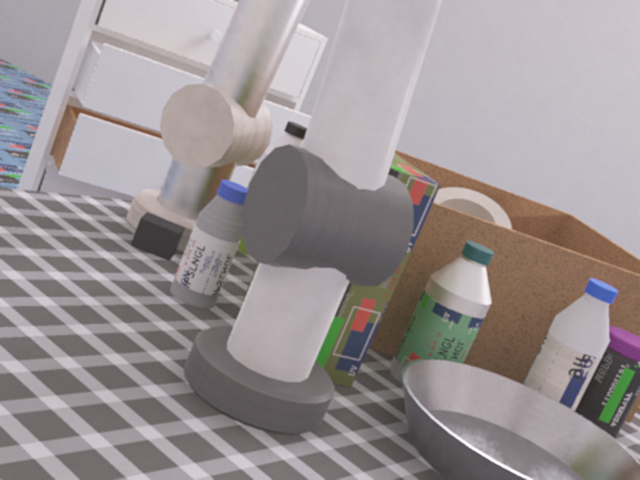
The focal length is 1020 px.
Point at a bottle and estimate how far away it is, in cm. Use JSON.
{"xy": [573, 346], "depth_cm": 100.7}
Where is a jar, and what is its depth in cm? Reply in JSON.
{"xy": [613, 383], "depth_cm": 106.4}
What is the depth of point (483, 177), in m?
4.357
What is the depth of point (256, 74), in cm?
110.6
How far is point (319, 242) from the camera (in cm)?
75.4
